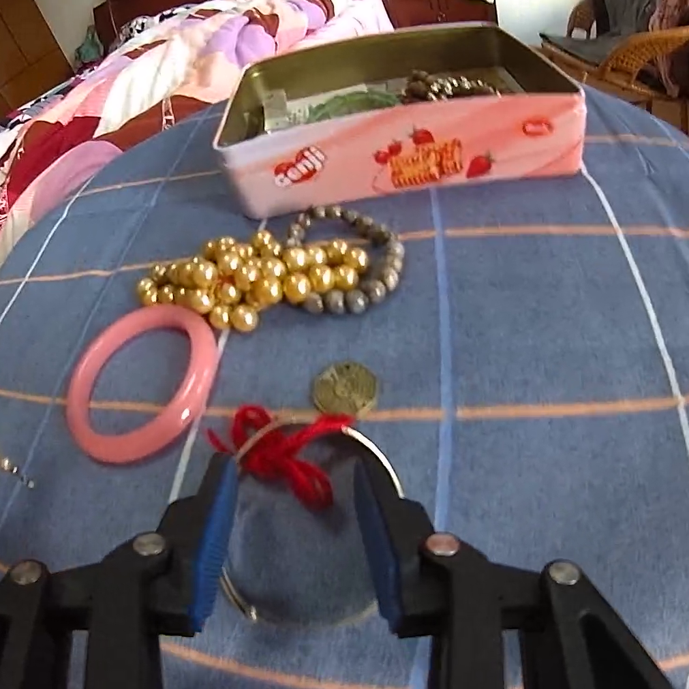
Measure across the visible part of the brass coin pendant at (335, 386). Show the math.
Physical size: about 2.5 cm
Endpoints: (311, 383), (378, 392)
Size in the image = sqrt((378 - 311)^2 + (392 - 383)^2) = 68 px
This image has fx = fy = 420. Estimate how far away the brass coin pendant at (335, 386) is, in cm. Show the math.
Depth = focal length * physical size / size in the image = 420 * 2.5 / 68 = 15.4 cm
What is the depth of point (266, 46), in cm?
75.6
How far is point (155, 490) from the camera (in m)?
0.14
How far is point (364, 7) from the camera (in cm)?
124.1
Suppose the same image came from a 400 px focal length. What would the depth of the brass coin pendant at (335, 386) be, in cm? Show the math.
Depth = focal length * physical size / size in the image = 400 * 2.5 / 68 = 14.7 cm
